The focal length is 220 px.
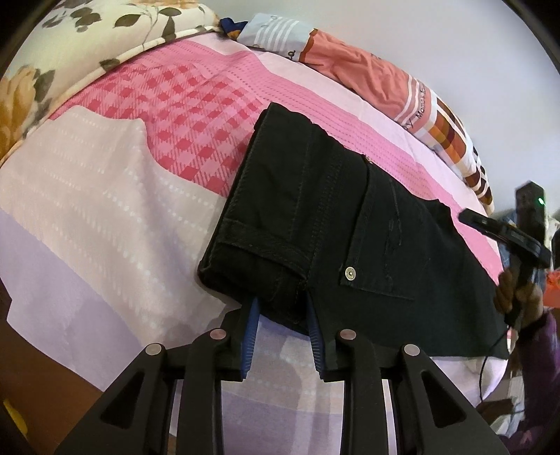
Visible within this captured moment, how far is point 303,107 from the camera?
0.271 meters

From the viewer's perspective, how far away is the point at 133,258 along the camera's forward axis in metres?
0.090

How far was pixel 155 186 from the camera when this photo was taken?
134mm

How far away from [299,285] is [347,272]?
0.039 m

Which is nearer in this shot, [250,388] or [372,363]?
[372,363]

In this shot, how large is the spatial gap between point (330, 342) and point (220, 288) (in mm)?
71

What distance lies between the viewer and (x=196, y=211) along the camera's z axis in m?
0.146

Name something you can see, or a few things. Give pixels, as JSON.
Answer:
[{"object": "floral pillow", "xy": [87, 39]}]

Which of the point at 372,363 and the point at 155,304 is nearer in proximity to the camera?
the point at 372,363

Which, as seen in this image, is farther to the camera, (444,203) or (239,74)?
(444,203)

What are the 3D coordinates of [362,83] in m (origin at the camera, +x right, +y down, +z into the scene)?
(0.190, -0.354, 0.379)

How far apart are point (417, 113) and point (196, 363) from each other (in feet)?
1.962

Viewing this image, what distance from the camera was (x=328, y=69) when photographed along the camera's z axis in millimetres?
382

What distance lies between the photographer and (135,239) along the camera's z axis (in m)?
0.094

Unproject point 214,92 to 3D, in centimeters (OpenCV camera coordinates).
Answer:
(-7.7, -17.0, 20.3)

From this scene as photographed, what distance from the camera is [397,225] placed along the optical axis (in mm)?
174

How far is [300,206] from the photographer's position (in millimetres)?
127

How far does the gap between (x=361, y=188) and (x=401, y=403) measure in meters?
0.149
